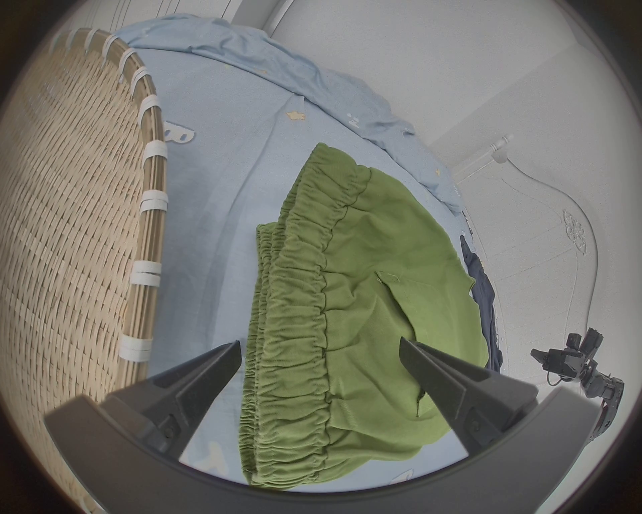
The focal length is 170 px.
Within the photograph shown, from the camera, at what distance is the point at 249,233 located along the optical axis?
0.399ft

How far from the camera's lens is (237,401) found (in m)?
0.076

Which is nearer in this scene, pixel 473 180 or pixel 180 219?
pixel 180 219

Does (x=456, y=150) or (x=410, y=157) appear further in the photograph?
(x=456, y=150)

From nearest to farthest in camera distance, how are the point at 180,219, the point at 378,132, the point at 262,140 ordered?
the point at 180,219
the point at 262,140
the point at 378,132

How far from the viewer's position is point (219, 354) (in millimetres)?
68

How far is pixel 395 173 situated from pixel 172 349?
1.534 feet

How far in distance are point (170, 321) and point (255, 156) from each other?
15.9 cm

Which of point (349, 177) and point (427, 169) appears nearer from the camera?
point (349, 177)

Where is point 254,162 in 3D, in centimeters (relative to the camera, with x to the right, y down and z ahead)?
(-6.4, -9.2, 14.9)

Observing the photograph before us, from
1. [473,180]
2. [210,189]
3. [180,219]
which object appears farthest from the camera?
[473,180]

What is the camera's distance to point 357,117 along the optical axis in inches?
13.07

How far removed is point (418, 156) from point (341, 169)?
0.544 m

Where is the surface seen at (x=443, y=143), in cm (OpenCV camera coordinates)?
(104.9, -97.8, 111.7)

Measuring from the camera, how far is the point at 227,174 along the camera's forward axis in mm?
128

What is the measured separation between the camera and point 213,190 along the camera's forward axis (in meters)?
0.116

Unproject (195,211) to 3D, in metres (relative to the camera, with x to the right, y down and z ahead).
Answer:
(-0.088, -0.032, 0.103)

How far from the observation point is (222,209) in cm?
11.6

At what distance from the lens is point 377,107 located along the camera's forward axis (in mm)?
402

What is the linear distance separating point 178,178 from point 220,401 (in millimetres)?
155

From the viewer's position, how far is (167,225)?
89 mm

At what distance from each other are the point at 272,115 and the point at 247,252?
21.4 cm

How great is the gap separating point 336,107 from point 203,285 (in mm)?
427
